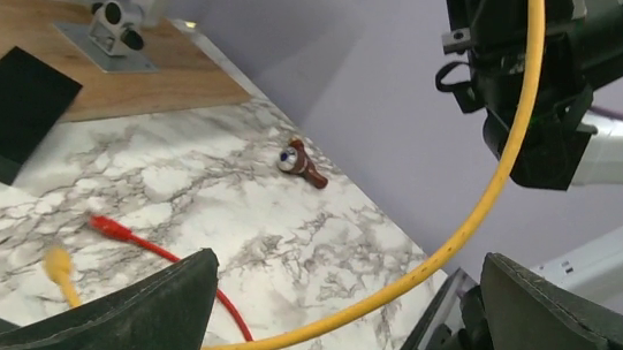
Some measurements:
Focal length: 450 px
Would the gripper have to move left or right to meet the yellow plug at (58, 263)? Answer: Left, that's it.
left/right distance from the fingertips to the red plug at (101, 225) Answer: It's 9.0 inches left.
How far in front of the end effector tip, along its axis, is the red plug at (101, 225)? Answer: 6.4 inches forward.
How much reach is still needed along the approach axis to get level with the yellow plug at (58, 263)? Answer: Around 4.5 inches forward.
